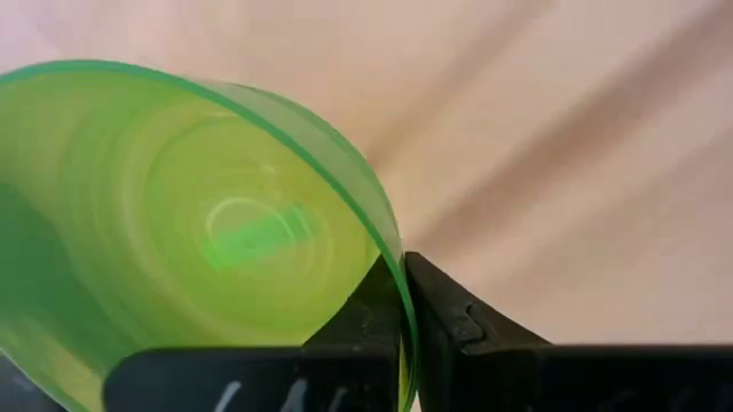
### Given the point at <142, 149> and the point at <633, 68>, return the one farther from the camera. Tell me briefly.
That would be the point at <633, 68>.

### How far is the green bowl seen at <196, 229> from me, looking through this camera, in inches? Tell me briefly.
The camera is 5.4 in from the green bowl seen at <196, 229>.

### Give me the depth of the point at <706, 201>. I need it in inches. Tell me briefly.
6.3 in or so.

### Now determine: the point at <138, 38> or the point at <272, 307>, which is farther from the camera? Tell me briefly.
That's the point at <138, 38>.

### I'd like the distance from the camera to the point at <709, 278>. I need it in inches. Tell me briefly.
Close to 6.7 in.

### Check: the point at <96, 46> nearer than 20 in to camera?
Yes.

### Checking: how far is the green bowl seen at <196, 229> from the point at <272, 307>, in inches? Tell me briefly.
About 1.6 in, straight-line.

